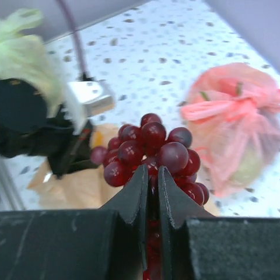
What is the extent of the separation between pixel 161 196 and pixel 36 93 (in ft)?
0.679

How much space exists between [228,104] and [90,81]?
25.4 cm

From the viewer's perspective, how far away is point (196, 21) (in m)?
0.672

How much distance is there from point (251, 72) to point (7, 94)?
0.457 m

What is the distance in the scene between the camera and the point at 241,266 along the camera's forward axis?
2.8 centimetres

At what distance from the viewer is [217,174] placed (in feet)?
1.368

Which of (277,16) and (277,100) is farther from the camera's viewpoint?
(277,16)

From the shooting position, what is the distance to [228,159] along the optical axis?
0.413 meters

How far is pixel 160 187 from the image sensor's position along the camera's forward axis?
0.338 ft

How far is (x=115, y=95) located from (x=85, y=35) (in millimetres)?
216

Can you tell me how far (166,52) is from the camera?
0.627 m

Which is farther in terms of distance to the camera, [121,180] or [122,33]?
[122,33]

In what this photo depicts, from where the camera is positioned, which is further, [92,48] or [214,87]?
[92,48]

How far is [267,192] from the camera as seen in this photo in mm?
479

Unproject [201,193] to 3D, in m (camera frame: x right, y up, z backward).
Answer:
(0.041, -0.036, -0.150)

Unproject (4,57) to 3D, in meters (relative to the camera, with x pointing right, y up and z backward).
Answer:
(-0.256, 0.156, -0.451)

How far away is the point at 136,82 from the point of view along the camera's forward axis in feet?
1.934
